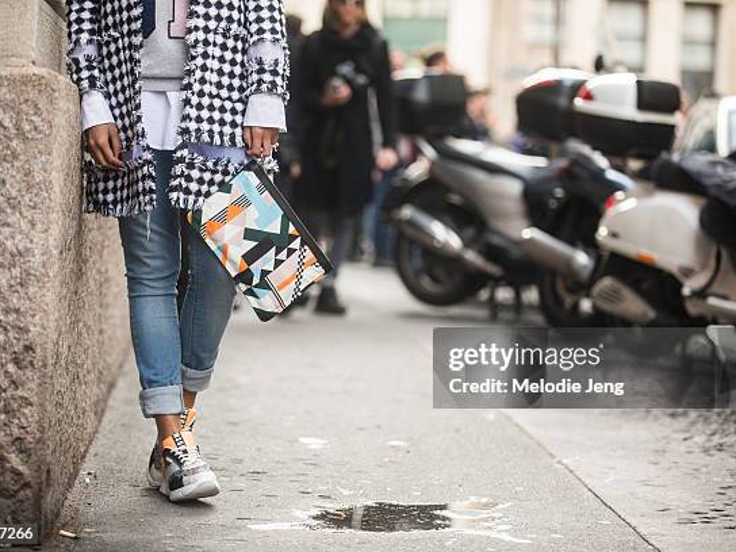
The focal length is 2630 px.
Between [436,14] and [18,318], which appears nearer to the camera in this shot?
[18,318]

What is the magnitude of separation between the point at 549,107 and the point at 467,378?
374 cm

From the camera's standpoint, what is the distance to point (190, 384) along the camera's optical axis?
299 inches

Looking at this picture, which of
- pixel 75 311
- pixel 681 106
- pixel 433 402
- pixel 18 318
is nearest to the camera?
pixel 18 318

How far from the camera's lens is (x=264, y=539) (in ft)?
21.6

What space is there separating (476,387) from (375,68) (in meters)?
5.62

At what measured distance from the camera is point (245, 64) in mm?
7195

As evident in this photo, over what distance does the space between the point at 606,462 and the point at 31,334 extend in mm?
3127

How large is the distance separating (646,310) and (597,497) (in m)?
4.66

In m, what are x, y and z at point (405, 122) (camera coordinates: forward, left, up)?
(17.37, -0.25, 1.01)

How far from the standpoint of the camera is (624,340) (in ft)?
43.1

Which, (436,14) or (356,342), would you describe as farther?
(436,14)

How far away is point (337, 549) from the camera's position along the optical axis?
6.44m

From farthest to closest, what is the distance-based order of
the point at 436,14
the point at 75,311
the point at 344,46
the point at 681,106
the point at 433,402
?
the point at 436,14 > the point at 344,46 > the point at 681,106 > the point at 433,402 > the point at 75,311

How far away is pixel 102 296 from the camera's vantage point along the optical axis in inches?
360

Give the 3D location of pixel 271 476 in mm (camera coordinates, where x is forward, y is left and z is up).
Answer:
(7930, 292, -606)

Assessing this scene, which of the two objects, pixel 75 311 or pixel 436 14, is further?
pixel 436 14

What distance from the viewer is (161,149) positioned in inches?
279

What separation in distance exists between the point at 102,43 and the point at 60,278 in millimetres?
1016

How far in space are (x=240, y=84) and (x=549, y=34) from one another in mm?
51111

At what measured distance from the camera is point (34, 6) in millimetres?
6341

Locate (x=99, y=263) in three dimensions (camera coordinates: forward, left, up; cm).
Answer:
(887, 91, 4)

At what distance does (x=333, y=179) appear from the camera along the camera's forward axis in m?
16.6
